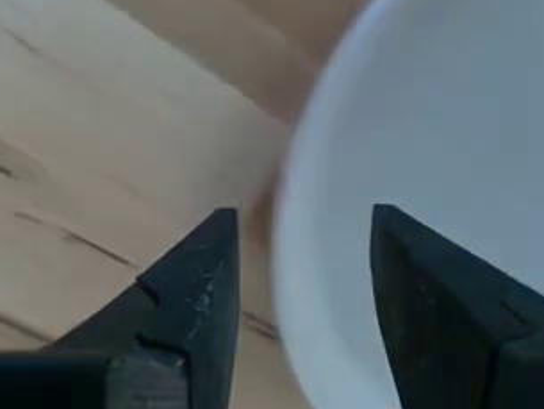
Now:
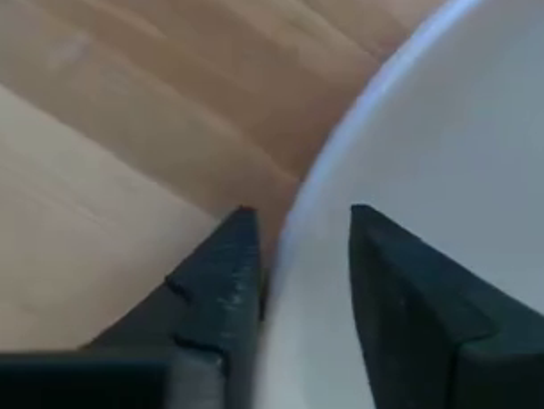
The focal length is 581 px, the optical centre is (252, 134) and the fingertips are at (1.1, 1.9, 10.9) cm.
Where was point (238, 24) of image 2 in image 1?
out of view
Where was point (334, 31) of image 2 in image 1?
out of view
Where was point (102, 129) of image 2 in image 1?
[175, 32]
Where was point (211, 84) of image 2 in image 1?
out of view
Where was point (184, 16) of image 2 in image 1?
out of view
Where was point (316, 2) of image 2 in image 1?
out of view
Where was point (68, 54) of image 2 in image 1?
out of view
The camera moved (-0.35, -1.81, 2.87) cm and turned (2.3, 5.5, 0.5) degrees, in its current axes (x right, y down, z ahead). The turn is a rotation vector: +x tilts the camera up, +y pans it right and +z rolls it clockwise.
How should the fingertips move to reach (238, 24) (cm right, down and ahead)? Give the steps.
Same point in image 1: out of view, so can't triangulate
Estimated depth ≈ 10.9 cm
Right of the camera = (x - centre x) × depth / focal length = (238 - 252) × 10.9 / 581 = -0.3 cm
Down from the camera = (y - centre y) × depth / focal length = (24 - 134) × 10.9 / 581 = -2.1 cm
Offset = (right, down, depth) - fingertips = (-0.3, -2.1, 10.9) - (1.1, 1.9, 10.9) = (-1.4, -4.0, 0.0) cm
Between the fingers? no
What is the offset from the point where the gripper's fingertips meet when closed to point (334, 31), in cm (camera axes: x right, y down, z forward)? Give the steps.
Same point in image 1: out of view, so can't triangulate
Estimated depth ≈ 11.2 cm
Right of the camera = (x - centre x) × depth / focal length = (334 - 252) × 11.2 / 581 = 1.6 cm
Down from the camera = (y - centre y) × depth / focal length = (31 - 134) × 11.2 / 581 = -2.0 cm
Offset = (right, down, depth) - fingertips = (1.6, -2.0, 11.2) - (1.1, 1.9, 10.9) = (0.5, -3.9, 0.3) cm
Between the fingers? no
